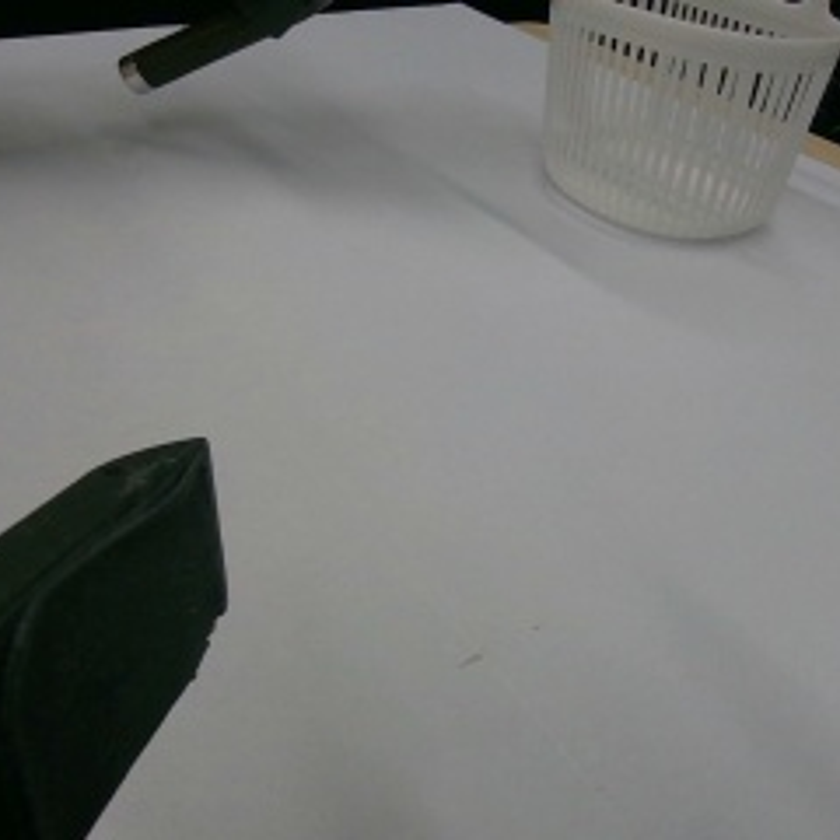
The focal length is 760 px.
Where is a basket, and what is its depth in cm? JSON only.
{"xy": [694, 103], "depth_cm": 31.9}
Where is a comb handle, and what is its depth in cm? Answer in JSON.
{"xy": [204, 43], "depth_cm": 36.4}
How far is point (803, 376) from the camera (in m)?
0.29
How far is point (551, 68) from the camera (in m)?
0.36
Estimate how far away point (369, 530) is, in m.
0.21
